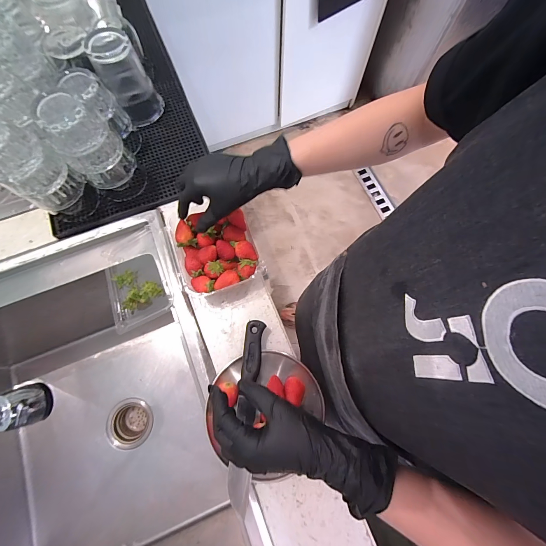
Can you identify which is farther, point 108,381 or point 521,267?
point 108,381

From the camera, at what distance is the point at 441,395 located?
209mm

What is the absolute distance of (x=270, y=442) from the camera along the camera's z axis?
0.26 meters

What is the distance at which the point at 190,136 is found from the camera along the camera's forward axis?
0.53 m

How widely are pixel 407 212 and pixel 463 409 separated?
16.0 cm

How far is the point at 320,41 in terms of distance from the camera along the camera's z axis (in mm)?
1093

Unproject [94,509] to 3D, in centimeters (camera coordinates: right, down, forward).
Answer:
(-38.6, 51.4, 60.4)

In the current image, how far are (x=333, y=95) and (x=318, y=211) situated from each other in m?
0.56

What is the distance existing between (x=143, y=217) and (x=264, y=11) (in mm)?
995

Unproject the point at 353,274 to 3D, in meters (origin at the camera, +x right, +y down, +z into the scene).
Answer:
(0.096, 0.001, 0.333)

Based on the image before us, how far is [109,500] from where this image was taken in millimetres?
610

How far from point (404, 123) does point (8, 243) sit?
62.5cm

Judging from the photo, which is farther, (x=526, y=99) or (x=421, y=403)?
(x=421, y=403)

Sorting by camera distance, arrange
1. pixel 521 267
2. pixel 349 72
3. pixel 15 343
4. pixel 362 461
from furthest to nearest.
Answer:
pixel 349 72 > pixel 15 343 > pixel 362 461 > pixel 521 267

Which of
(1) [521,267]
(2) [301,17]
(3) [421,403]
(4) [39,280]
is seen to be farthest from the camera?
(2) [301,17]

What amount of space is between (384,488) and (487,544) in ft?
0.27

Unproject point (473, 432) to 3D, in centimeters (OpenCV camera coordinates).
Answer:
(13.3, 10.6, 18.5)

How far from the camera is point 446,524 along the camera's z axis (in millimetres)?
234

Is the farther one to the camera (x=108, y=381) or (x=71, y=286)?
(x=108, y=381)

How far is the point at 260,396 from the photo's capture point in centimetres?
28.4

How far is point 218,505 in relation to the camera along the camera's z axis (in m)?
0.60

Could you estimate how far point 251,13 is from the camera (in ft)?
3.21

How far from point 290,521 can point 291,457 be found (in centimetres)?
17.4
